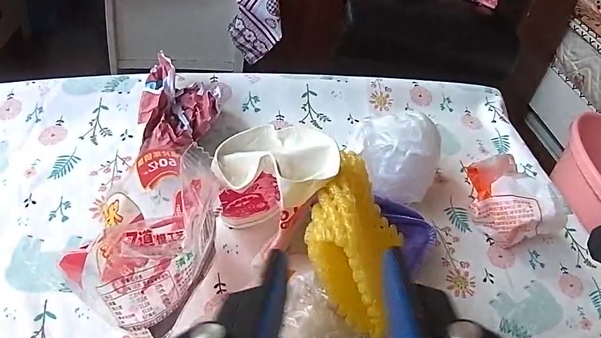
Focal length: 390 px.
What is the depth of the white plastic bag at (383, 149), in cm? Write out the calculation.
Real size: about 5.7 cm
Edge pixels: (352, 139), (437, 167)
Size in pixels = sqrt((437 - 352)^2 + (167 - 139)^2) = 89 px
Depth = focal length * real size / size in pixels = 390 * 5.7 / 89 = 25.0 cm
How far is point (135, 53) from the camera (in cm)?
93.4
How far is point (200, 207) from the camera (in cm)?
15.1
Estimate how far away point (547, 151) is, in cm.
120.9
